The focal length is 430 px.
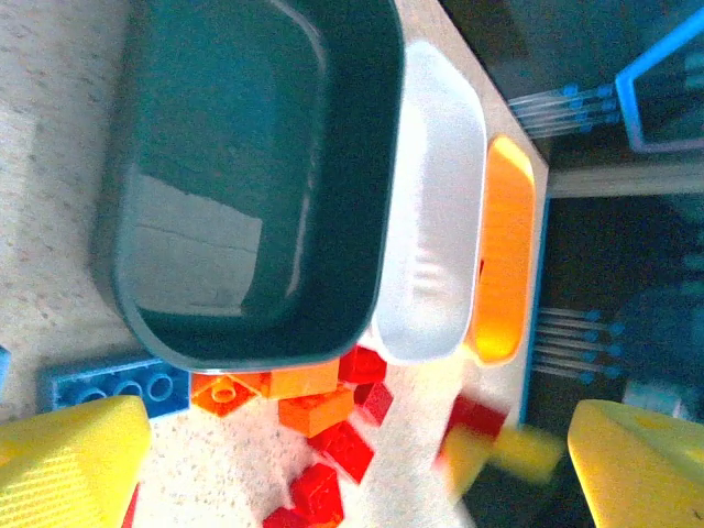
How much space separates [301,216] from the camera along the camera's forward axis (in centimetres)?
30.6

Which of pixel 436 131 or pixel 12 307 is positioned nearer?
pixel 12 307

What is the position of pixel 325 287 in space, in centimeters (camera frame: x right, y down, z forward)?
(-1.8, 1.7, 29.4)

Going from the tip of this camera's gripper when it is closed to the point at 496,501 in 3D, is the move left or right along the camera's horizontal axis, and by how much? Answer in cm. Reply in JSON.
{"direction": "right", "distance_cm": 7.8}

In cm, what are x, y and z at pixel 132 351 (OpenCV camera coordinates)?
(-11.7, 4.7, 22.6)

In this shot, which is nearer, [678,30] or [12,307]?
[12,307]

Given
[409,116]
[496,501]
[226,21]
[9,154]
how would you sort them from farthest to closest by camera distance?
[409,116] → [226,21] → [496,501] → [9,154]

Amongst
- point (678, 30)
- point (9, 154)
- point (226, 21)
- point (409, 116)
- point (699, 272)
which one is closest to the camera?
point (9, 154)

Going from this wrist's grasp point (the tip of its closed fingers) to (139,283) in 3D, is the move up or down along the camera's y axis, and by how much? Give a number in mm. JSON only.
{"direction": "up", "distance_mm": 24}

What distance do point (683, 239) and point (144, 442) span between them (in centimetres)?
86.5

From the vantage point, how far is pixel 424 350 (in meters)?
0.361

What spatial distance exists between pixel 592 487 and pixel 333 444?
267 millimetres

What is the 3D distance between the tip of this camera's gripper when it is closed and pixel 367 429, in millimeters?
327

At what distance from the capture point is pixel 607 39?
1.573ft

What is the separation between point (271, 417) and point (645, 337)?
0.688 m

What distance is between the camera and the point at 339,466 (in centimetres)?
33.2

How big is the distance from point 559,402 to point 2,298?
2.710 feet

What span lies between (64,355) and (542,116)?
678mm

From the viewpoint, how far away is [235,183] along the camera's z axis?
0.872 feet

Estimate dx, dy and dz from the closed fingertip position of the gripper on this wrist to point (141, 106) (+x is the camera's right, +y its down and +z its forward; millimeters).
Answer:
(-81, -94, 69)

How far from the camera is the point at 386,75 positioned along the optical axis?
29.0cm

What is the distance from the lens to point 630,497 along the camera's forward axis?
74 millimetres

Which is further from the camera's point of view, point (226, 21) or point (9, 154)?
point (226, 21)

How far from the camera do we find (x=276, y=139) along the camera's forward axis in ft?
0.945

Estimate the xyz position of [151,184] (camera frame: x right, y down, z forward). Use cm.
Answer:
(-10.6, -4.2, 22.6)

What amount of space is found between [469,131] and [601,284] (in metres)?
0.522

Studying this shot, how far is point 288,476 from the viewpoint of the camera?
321 mm
